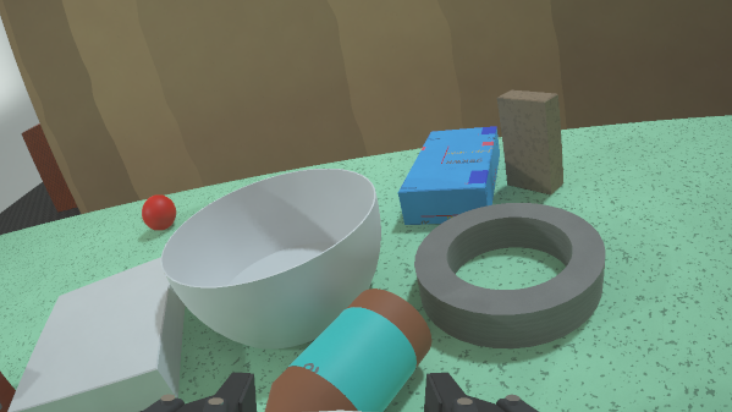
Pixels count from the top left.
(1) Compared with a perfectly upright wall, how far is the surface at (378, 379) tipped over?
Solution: 24 deg.
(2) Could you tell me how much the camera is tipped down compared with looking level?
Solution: 26 deg.
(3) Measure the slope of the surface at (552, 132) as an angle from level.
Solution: 89 deg.
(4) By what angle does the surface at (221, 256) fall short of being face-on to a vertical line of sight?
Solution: 70 deg.
